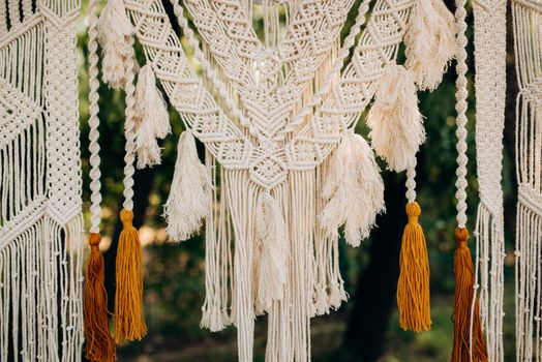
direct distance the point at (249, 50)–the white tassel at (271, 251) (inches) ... 9.2
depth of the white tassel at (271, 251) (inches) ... 36.2
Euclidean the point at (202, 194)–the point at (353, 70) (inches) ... 8.9
